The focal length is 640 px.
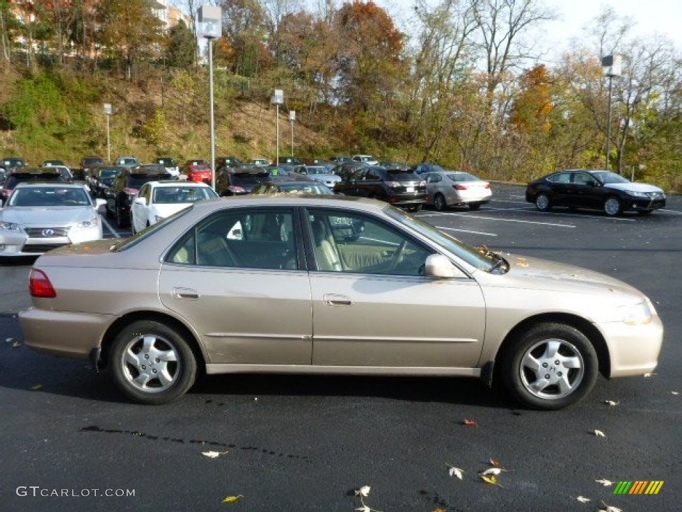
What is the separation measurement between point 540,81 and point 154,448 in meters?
49.3

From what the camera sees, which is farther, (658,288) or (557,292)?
(658,288)

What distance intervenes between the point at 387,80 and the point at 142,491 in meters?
55.9

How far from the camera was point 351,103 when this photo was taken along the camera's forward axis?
203ft

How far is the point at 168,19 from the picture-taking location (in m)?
75.1

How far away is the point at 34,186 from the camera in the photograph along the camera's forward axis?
42.4 ft

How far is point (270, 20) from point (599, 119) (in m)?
37.3

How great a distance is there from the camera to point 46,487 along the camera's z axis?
3.64 meters

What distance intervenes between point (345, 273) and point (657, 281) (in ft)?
23.5

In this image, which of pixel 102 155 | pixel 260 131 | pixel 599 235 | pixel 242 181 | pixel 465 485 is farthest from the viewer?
pixel 260 131

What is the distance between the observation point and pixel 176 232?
16.0ft

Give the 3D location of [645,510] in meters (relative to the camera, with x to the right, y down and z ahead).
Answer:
(1.63, 1.36, 3.44)

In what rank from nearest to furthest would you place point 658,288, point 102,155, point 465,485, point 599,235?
point 465,485 < point 658,288 < point 599,235 < point 102,155

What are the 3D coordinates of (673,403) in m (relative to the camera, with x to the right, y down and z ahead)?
(2.55, 1.13, 4.93)

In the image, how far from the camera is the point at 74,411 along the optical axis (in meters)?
4.75

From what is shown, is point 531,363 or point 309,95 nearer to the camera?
point 531,363

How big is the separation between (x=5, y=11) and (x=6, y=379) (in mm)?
56108

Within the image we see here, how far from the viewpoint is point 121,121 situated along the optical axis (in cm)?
5056

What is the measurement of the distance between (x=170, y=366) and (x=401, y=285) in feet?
6.00

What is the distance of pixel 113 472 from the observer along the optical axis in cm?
382

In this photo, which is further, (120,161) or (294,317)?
(120,161)

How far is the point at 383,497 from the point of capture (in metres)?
3.55

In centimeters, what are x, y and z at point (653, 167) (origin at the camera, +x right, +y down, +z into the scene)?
(2025, -573, 4181)
